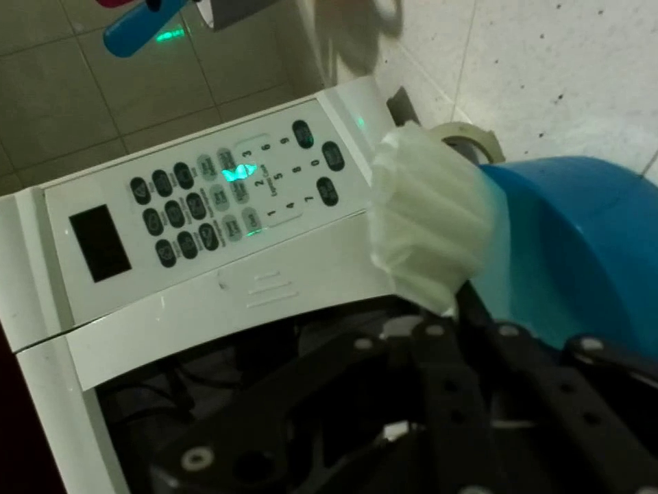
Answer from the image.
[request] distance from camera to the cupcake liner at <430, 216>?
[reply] 14 cm
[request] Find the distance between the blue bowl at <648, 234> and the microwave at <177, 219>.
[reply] 22 cm
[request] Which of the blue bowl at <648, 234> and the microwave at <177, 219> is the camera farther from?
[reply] the microwave
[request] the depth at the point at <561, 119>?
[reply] 20 cm
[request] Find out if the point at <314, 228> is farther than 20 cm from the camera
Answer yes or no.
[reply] yes
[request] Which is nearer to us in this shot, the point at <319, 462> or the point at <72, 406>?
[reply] the point at <319, 462>
